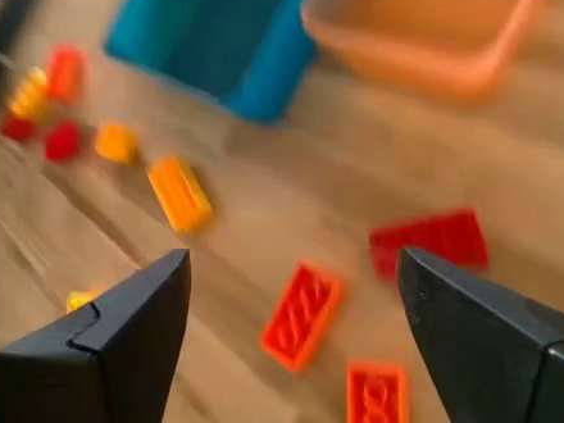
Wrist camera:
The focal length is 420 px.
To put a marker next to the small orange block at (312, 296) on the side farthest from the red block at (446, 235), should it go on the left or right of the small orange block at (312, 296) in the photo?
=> left
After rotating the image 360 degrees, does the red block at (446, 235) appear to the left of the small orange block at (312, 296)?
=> no
